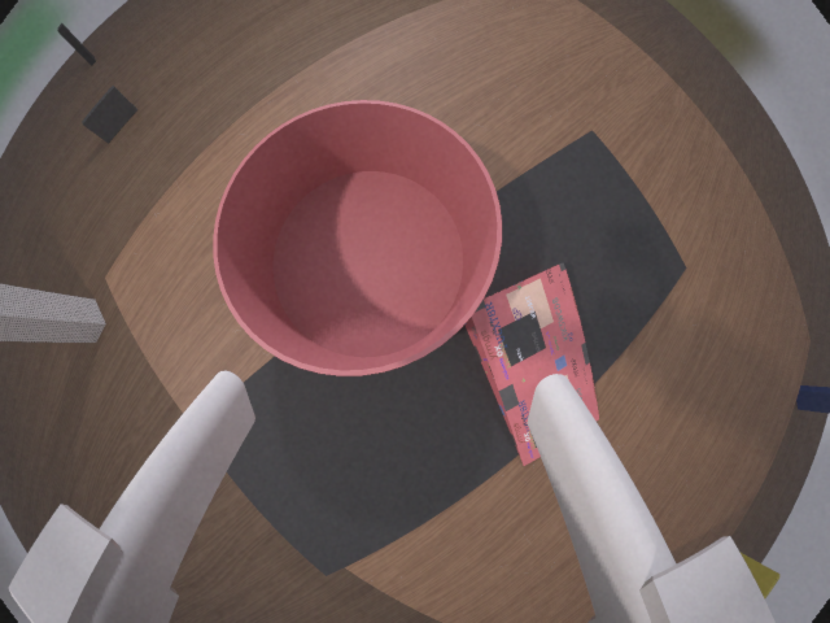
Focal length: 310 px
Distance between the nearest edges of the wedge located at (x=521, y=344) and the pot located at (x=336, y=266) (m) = 0.005 meters
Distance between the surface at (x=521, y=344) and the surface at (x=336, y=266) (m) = 0.183 meters
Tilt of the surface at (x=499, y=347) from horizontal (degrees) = 13 deg
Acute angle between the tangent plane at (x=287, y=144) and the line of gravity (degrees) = 0 deg
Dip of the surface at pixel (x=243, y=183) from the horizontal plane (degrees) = 90 deg
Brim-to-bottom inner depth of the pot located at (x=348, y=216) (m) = 0.104 meters
